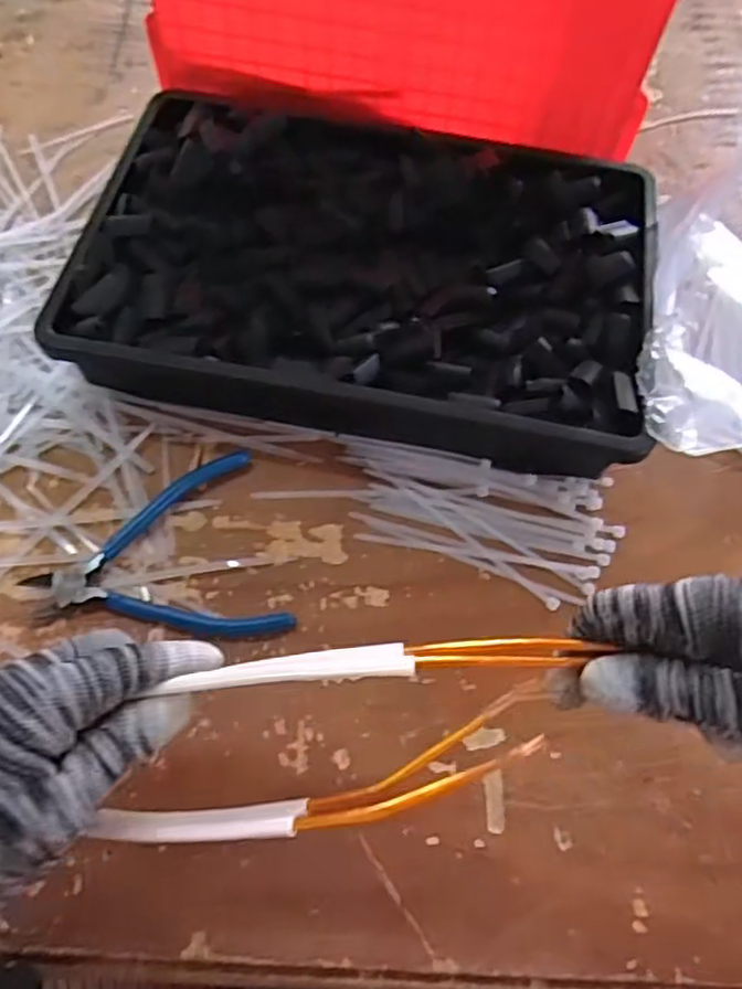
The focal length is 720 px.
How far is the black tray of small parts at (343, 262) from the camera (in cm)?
49.3
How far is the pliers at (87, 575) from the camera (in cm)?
42.5
